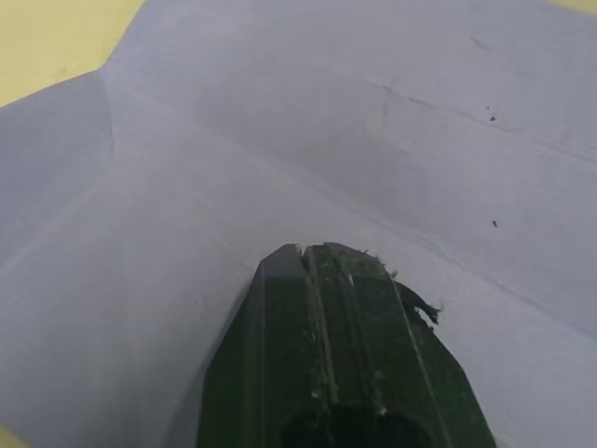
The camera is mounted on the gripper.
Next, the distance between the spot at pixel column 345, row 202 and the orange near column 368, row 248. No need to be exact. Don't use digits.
Can't see any orange
